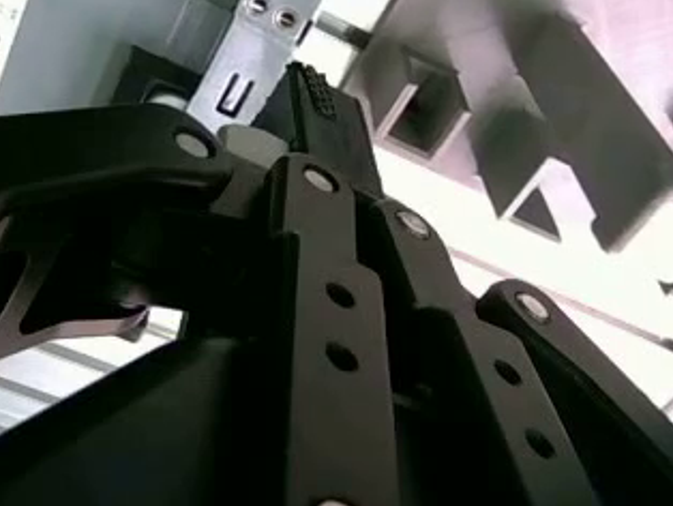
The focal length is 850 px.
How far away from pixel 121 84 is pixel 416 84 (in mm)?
167

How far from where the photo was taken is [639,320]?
483mm

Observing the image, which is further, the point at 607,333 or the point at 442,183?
the point at 607,333

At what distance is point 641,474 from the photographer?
10.7 centimetres

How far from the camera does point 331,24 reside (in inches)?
14.57

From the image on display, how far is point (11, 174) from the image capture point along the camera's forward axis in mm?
93

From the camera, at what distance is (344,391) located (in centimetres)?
8.3

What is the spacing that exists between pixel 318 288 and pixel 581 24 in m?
0.309

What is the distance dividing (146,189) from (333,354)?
3.5cm

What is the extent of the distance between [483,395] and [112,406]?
0.131 feet

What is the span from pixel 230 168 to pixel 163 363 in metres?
0.045

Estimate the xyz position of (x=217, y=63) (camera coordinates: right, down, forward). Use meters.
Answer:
(-0.028, -0.044, 0.192)

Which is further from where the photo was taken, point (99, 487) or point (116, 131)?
point (116, 131)

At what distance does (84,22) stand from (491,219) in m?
0.280

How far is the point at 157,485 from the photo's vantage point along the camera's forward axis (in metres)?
0.072

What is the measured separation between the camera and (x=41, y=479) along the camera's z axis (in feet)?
0.218

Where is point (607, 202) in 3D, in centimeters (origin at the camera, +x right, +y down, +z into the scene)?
(8.5, -1.7, 27.9)

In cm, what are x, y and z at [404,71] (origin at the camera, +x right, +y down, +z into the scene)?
(2.7, -7.4, 34.7)

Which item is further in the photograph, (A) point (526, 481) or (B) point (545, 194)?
(B) point (545, 194)

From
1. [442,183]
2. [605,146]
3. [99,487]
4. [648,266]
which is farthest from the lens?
[442,183]

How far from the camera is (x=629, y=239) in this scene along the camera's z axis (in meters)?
0.262

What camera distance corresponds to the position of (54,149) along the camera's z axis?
0.100 meters

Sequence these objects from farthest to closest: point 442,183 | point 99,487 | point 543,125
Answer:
point 442,183, point 543,125, point 99,487
